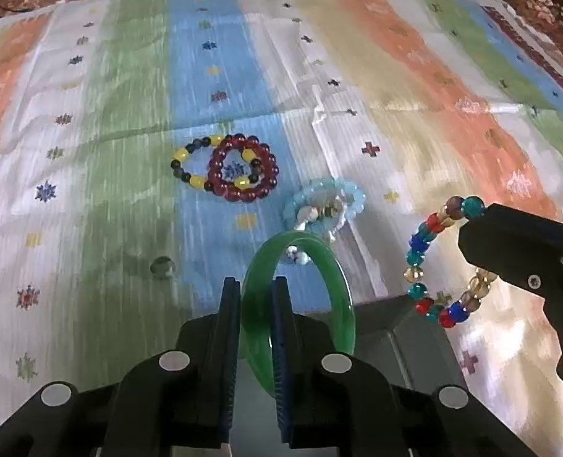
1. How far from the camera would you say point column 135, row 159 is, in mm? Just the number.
355
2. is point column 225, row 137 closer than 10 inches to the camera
No.
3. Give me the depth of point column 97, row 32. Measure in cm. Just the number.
47.9
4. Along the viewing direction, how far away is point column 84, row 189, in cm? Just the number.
32.7
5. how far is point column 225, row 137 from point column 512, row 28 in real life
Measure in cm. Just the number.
79.5
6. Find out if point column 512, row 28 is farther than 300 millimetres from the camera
Yes.
